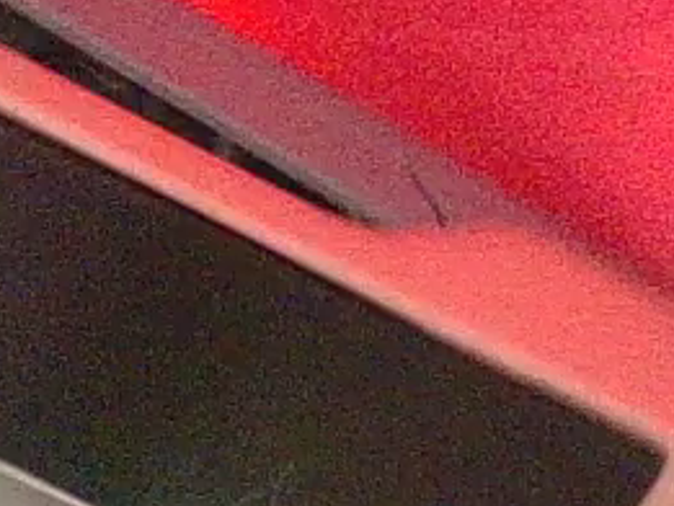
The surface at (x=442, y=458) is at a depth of 0.098 m.
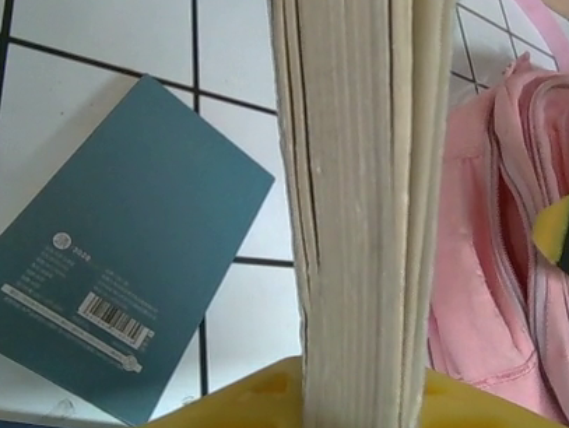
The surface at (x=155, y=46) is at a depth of 0.320 m.
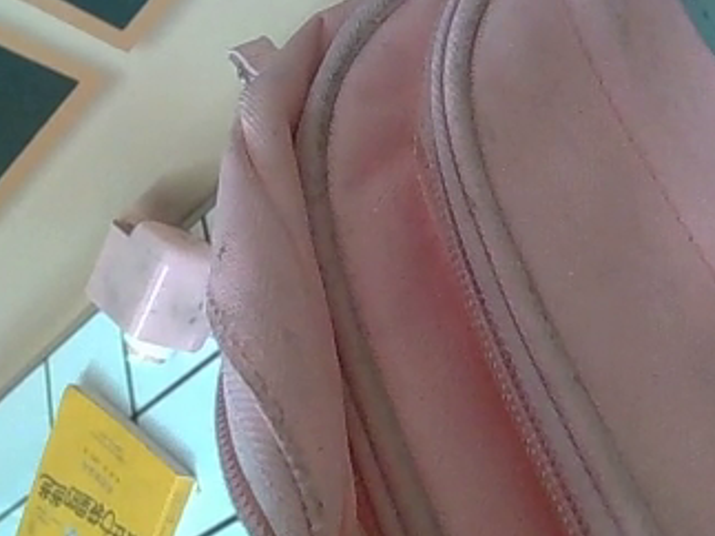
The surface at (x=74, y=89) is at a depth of 0.498 m.
